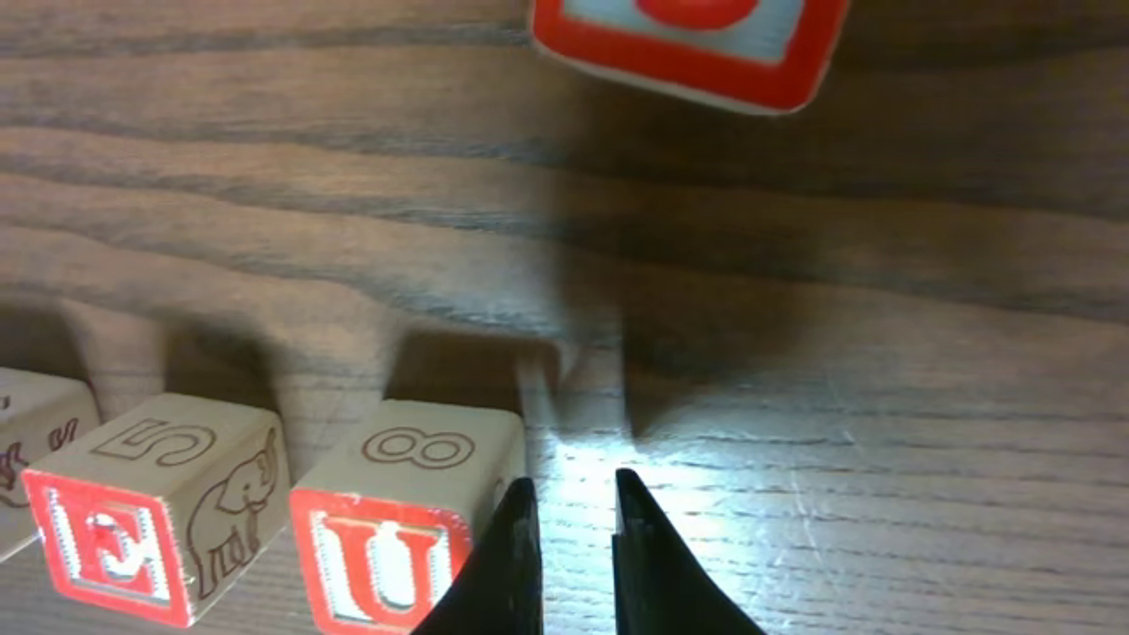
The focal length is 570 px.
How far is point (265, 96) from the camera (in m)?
0.100
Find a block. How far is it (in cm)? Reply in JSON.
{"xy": [159, 496], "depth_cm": 9.5}
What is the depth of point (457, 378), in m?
0.110
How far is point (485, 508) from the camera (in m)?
0.092
